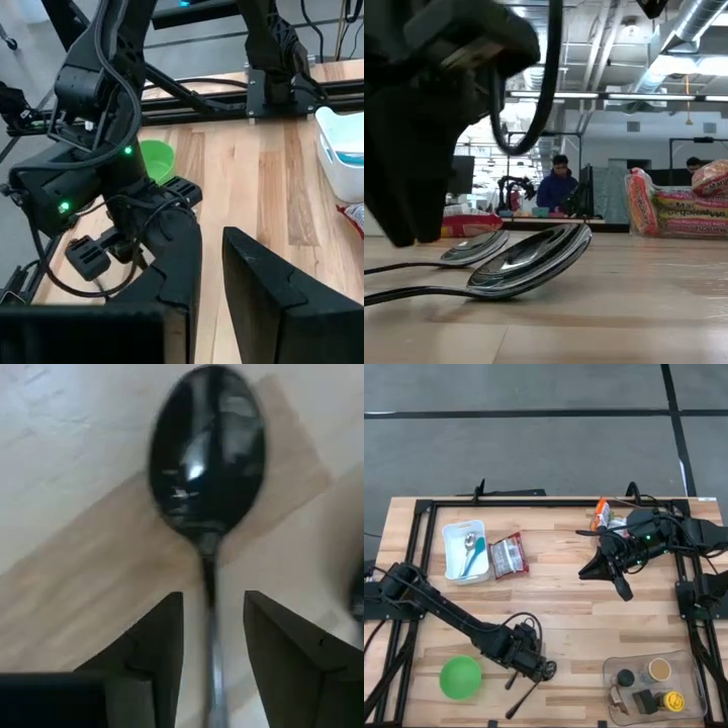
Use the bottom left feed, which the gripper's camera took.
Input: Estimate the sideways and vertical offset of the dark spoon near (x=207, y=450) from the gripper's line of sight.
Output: 4 mm to the left / 50 mm up
